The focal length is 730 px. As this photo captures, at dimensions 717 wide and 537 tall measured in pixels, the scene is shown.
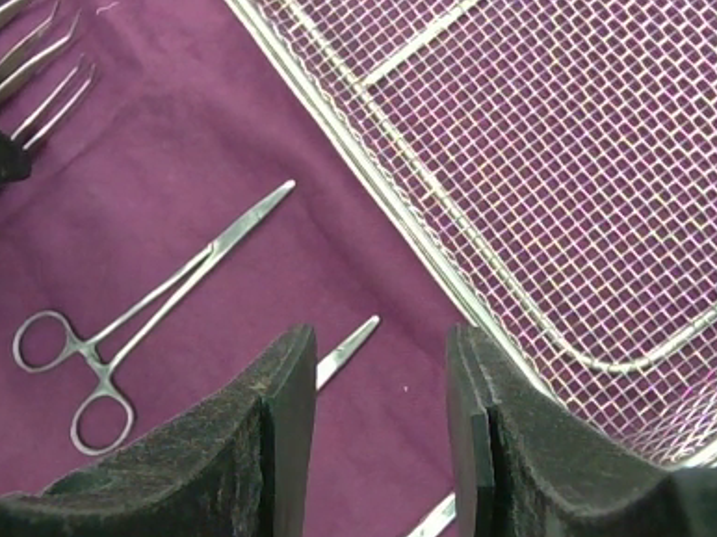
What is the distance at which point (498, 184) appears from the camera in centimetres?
28.4

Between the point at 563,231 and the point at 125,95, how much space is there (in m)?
0.193

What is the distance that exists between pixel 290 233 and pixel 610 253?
0.128m

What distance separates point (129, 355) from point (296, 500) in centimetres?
20.7

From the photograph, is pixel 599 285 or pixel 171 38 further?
pixel 171 38

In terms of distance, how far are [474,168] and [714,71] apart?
100mm

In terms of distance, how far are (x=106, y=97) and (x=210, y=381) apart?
13.0 cm

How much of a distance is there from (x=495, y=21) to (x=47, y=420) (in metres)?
0.249

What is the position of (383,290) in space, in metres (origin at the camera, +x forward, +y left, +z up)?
(0.291, -0.010, -0.009)

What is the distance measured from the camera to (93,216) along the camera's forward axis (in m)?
0.319

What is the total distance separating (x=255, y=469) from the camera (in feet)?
0.293

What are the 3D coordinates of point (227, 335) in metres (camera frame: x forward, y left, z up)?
(0.304, 0.053, -0.027)

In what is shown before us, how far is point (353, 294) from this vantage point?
295mm

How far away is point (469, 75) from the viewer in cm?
29.1

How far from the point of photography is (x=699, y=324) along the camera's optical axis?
0.874ft

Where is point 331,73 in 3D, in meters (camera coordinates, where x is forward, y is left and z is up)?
(0.302, 0.011, 0.081)

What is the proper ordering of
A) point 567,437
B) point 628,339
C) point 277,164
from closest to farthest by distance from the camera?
point 567,437 → point 628,339 → point 277,164

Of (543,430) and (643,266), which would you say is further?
(643,266)

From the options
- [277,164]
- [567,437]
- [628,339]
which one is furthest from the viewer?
[277,164]

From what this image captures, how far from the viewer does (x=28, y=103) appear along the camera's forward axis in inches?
12.99

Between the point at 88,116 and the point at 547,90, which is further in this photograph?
the point at 88,116

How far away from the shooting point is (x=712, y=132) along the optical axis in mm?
272

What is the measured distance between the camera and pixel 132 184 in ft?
1.039
